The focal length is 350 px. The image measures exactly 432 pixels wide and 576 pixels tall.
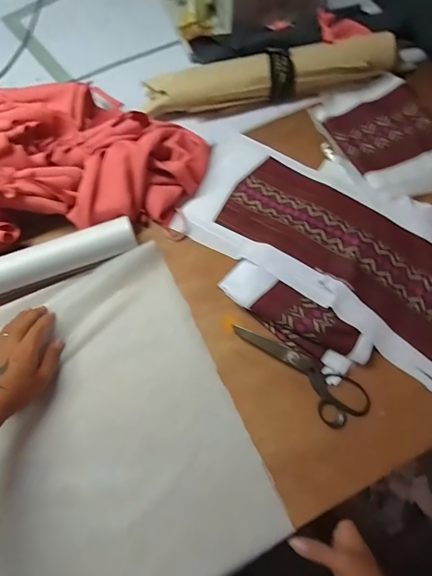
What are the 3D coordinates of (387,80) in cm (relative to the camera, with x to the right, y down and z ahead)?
(33.7, -40.8, 69.0)

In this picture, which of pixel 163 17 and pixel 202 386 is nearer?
pixel 202 386

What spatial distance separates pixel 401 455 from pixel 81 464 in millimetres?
424

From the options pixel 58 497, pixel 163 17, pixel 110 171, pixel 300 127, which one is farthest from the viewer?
pixel 163 17

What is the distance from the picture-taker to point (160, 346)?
535 mm

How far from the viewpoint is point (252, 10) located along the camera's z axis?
2.272 feet

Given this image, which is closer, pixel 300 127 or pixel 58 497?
pixel 58 497

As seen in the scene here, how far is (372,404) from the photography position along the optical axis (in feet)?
1.595

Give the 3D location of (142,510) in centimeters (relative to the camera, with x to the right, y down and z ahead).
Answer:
(-9.5, 29.0, 45.8)

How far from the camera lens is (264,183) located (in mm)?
629

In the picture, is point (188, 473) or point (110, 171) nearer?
point (188, 473)

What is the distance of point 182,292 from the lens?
558 millimetres

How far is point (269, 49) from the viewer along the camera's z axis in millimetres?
659

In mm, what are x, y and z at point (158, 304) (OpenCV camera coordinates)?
(-90, 26, 554)

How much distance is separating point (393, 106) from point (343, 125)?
11.3 centimetres

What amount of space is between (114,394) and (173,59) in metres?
0.745

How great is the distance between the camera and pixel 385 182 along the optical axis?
59.7cm

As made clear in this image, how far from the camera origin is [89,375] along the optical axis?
0.514 m

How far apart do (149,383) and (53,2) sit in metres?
0.829

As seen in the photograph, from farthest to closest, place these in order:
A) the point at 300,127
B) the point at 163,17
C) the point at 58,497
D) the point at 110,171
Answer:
the point at 163,17 > the point at 300,127 > the point at 110,171 > the point at 58,497

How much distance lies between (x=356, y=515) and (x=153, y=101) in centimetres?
132.6

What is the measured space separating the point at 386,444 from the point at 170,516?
296 mm

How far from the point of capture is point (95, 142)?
58.8cm
